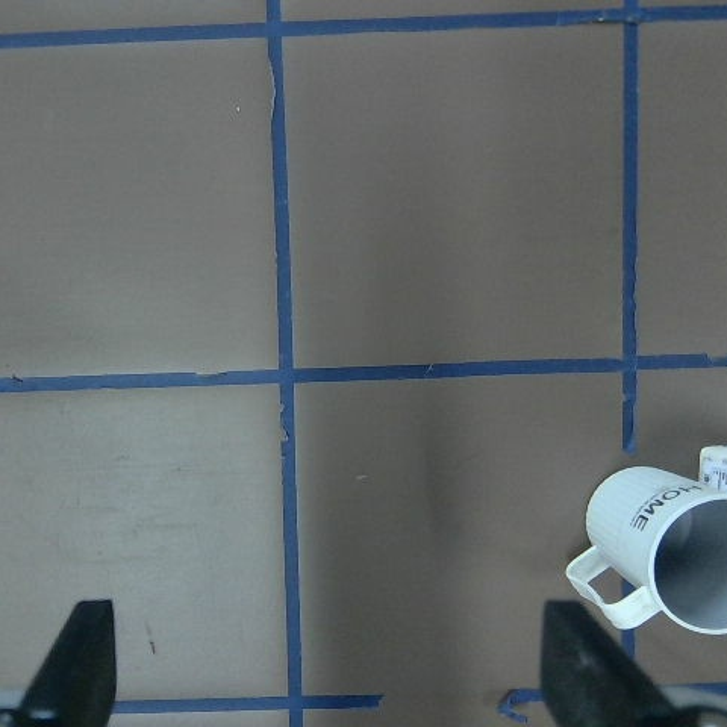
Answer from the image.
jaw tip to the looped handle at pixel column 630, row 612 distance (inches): 13.6
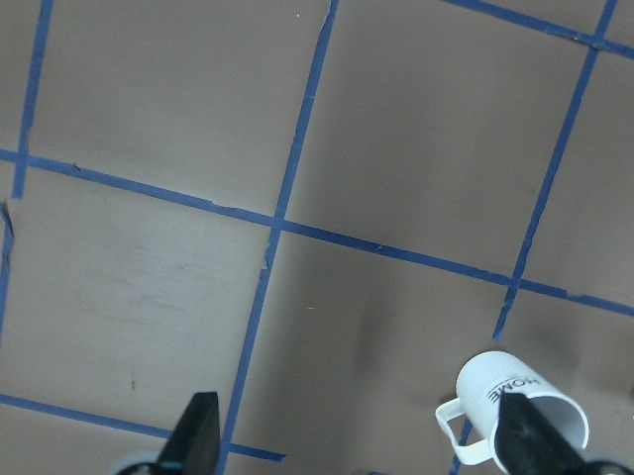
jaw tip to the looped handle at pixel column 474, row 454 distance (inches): 11.3
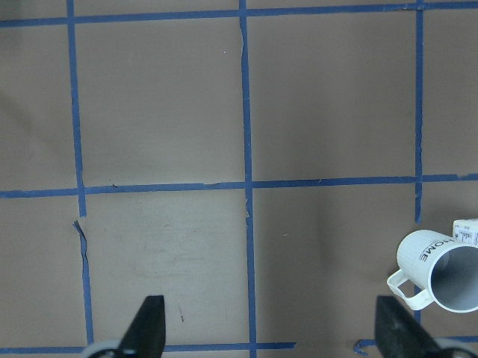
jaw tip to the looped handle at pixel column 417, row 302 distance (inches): 13.6
